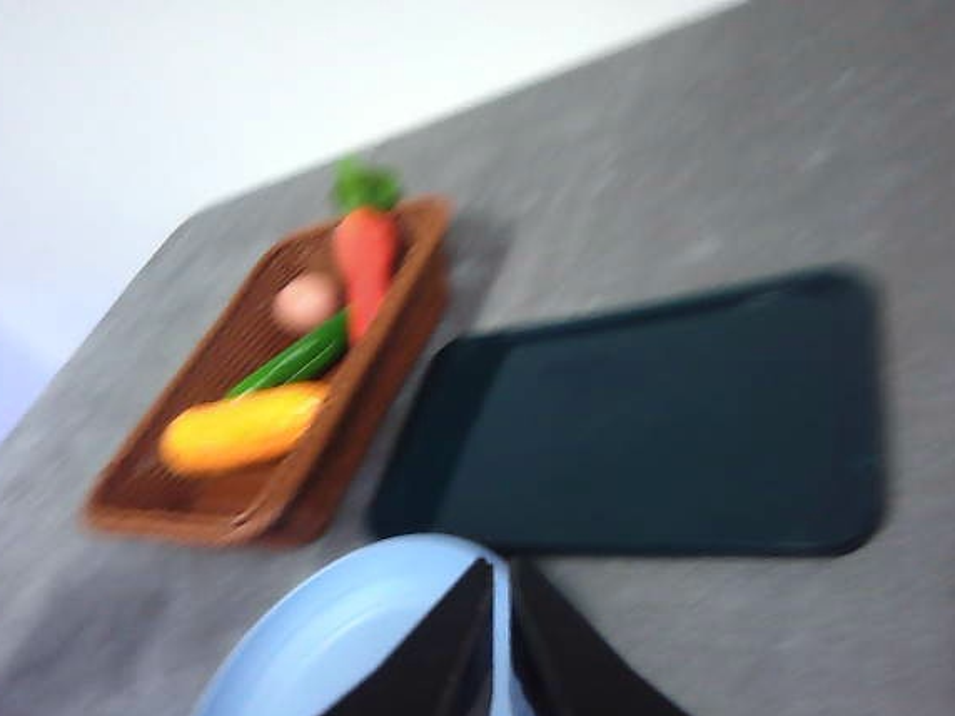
Distance from the claw tips to the plate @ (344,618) is estimated at 288 millimeters.
